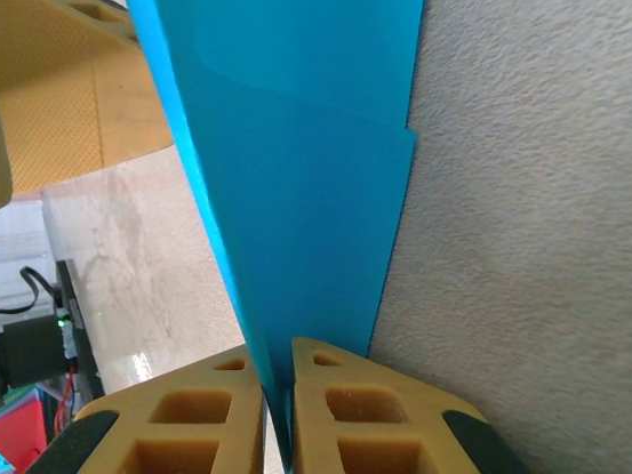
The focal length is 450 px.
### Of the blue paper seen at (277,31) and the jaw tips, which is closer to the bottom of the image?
the jaw tips

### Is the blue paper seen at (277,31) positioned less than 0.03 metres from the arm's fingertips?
nope

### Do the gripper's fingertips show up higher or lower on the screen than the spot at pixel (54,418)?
higher

